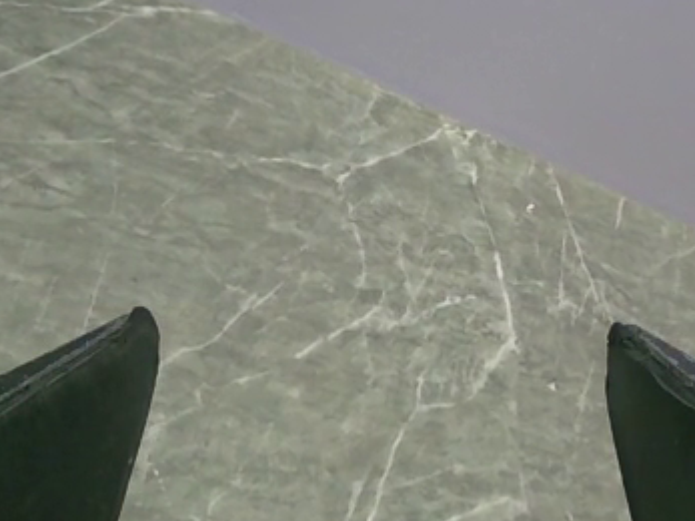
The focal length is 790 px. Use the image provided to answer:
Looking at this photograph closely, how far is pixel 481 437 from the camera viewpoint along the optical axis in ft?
1.642

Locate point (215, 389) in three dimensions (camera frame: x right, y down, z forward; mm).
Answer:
(-73, 72, 444)

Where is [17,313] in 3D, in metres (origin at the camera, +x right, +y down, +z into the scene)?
(-0.173, 0.028, 0.425)

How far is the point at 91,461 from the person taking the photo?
0.125 meters

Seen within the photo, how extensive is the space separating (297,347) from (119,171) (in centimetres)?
16.6

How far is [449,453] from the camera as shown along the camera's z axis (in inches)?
18.94

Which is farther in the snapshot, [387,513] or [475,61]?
[475,61]

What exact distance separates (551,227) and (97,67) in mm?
399

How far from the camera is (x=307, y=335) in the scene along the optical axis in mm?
497

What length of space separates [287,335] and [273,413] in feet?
0.190

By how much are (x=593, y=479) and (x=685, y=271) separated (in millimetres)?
320

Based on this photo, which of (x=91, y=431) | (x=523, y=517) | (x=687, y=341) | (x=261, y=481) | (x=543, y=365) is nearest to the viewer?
(x=91, y=431)

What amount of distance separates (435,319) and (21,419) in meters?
0.465

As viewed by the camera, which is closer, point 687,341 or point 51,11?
point 51,11

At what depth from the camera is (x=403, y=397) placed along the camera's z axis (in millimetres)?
495

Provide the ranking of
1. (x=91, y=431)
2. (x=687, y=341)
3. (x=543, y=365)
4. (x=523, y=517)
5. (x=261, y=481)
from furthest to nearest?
(x=687, y=341)
(x=543, y=365)
(x=523, y=517)
(x=261, y=481)
(x=91, y=431)

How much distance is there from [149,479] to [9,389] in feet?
1.002

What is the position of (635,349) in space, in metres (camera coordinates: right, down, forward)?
(0.049, 0.015, 0.129)

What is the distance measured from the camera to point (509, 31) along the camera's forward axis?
0.685 meters

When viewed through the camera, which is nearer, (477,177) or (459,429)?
(459,429)

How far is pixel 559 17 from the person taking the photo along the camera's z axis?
2.202 feet

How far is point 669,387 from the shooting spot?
0.110 m

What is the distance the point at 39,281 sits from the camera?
0.443m
